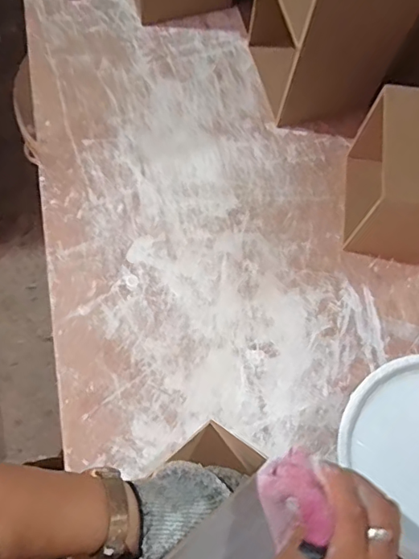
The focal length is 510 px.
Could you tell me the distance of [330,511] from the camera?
0.888 ft

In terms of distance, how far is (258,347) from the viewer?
1.636ft

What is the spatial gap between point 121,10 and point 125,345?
393 mm

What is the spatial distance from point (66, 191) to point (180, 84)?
180 millimetres

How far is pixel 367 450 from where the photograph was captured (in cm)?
43.7

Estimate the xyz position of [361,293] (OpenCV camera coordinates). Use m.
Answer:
(0.154, 0.018, 0.527)

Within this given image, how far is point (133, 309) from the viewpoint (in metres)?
0.504

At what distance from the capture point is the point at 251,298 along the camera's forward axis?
1.690 feet

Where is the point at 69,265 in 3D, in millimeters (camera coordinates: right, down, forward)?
(-140, -10, 513)

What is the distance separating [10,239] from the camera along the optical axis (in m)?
1.303

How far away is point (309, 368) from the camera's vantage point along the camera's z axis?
1.620 feet

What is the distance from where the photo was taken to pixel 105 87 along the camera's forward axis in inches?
23.25

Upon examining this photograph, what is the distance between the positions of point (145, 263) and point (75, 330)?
9.7cm

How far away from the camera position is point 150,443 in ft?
1.512

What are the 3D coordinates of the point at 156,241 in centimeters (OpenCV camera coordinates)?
(-5.5, -3.5, 53.1)

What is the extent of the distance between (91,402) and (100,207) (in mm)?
200
